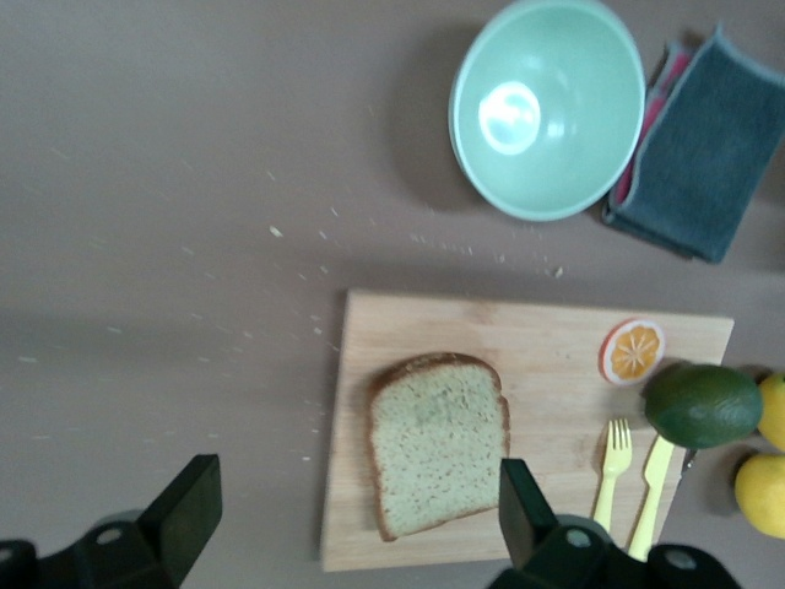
Using the camera's axis convention (x right, y down, z forward), give the vector in inches that goes from the gripper's fingertips to the orange slice.
Answer:
(8.0, -0.6, 8.5)
